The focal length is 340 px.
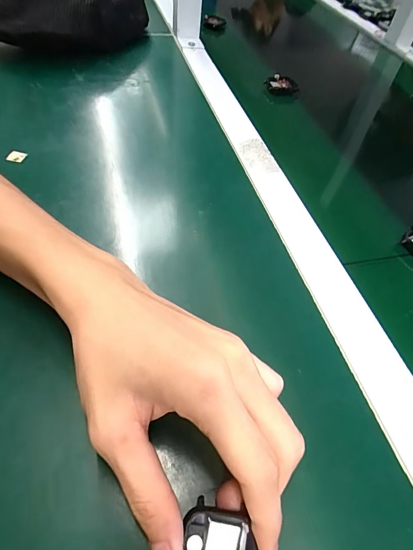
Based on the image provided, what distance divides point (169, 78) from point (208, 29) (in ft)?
0.59

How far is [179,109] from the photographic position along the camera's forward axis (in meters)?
0.62

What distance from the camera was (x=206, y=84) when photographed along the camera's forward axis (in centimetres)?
63.8

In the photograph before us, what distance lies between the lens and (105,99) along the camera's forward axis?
51.3 cm

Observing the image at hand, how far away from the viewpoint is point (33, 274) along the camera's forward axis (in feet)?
0.66

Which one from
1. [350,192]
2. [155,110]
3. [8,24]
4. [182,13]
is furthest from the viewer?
[350,192]

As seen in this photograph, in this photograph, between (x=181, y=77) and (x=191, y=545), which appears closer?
(x=191, y=545)

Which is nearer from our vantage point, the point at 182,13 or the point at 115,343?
the point at 115,343

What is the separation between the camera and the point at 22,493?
0.585 feet

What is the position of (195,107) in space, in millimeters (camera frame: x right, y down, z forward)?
(-20, -315, 637)

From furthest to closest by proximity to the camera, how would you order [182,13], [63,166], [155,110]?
[155,110] → [182,13] → [63,166]

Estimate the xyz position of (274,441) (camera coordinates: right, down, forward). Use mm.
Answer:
(32, 80, 163)

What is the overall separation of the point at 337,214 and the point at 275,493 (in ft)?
3.18

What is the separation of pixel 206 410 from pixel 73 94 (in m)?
0.44

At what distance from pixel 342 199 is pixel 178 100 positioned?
24.27 inches

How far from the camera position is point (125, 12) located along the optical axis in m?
0.54

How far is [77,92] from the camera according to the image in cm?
43.4

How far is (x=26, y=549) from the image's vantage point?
163 mm

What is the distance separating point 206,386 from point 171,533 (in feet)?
0.22

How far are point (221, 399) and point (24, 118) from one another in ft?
1.39

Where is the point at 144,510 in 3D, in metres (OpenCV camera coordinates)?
(-0.027, 0.104, 0.150)

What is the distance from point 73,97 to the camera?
1.397 feet

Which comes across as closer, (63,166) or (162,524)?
(162,524)
